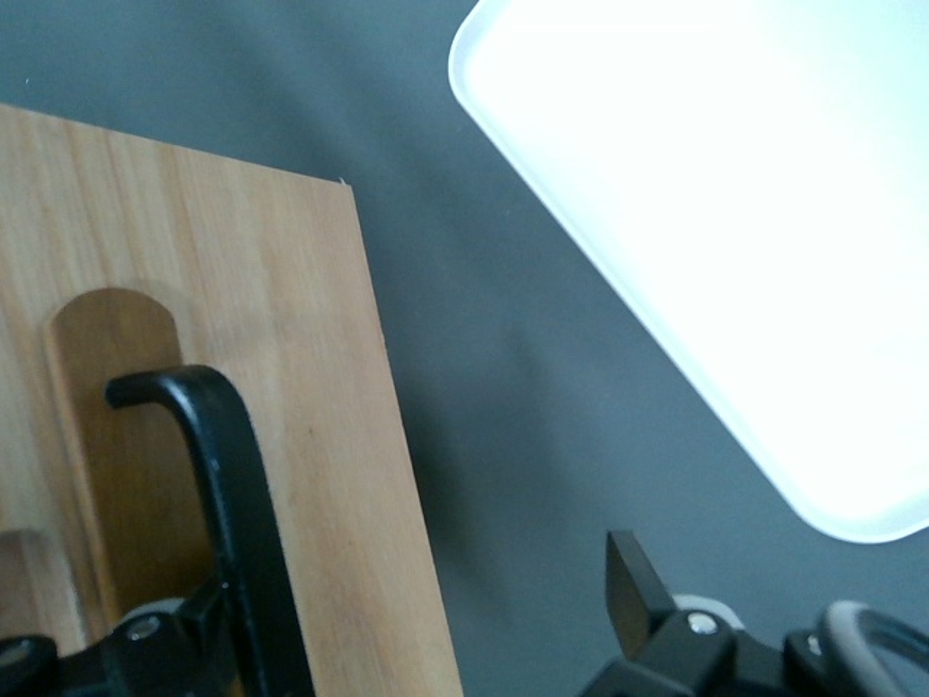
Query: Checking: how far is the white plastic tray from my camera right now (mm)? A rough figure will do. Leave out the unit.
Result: 296
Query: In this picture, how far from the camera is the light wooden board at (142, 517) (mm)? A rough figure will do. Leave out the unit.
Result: 134
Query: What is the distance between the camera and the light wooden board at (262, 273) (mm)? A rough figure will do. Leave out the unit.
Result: 186
